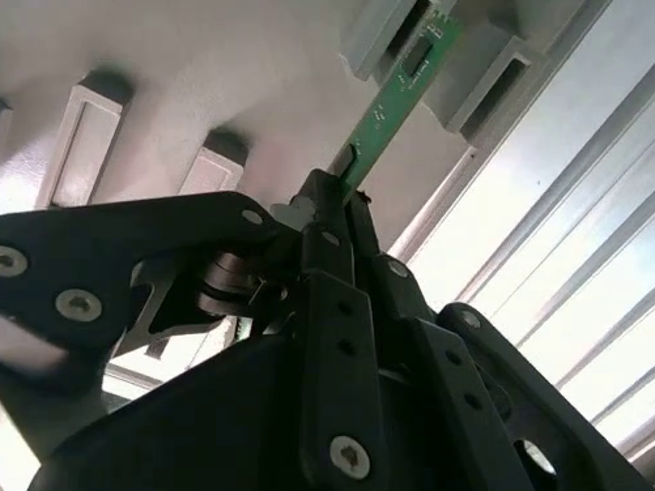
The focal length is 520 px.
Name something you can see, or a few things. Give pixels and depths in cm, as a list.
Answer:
- grey tray (207, 35): 17.3 cm
- ram (396, 106): 15.7 cm

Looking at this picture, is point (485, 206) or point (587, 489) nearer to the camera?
point (587, 489)

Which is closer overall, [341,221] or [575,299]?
[341,221]

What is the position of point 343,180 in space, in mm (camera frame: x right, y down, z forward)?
(5, -20, 157)

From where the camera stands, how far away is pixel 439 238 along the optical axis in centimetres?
23.1

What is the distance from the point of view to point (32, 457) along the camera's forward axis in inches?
2.45

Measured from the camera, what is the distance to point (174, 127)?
0.190 meters

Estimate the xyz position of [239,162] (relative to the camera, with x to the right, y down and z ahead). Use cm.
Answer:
(-3.2, -3.1, 18.9)

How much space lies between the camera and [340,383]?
0.078 m

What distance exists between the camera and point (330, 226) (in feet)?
0.424

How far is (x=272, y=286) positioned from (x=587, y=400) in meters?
0.245

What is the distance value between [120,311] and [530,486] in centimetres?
6.5

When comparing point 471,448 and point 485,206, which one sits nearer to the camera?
point 471,448

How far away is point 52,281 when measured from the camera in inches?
2.92

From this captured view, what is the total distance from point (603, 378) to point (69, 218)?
0.283 metres

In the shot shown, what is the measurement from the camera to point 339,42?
17.7cm

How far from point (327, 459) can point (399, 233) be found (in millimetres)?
162

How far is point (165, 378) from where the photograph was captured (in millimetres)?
272
